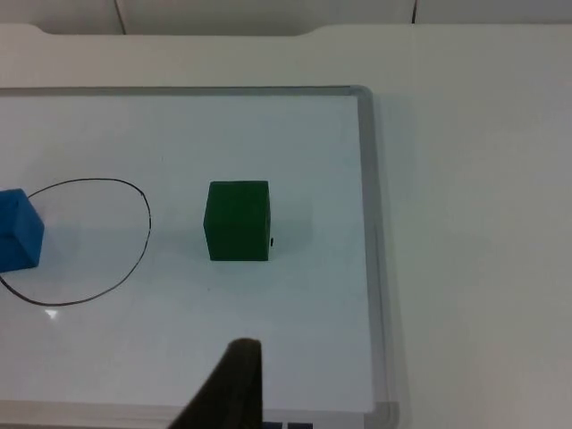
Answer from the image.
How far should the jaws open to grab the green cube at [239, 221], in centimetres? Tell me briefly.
Measured across, the green cube at [239, 221] comes to 5.2 centimetres.
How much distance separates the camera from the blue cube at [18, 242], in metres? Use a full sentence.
The blue cube at [18, 242] has a depth from the camera of 0.433 metres.
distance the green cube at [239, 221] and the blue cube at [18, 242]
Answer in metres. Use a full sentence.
The actual distance between the green cube at [239, 221] and the blue cube at [18, 242] is close to 0.175 metres.
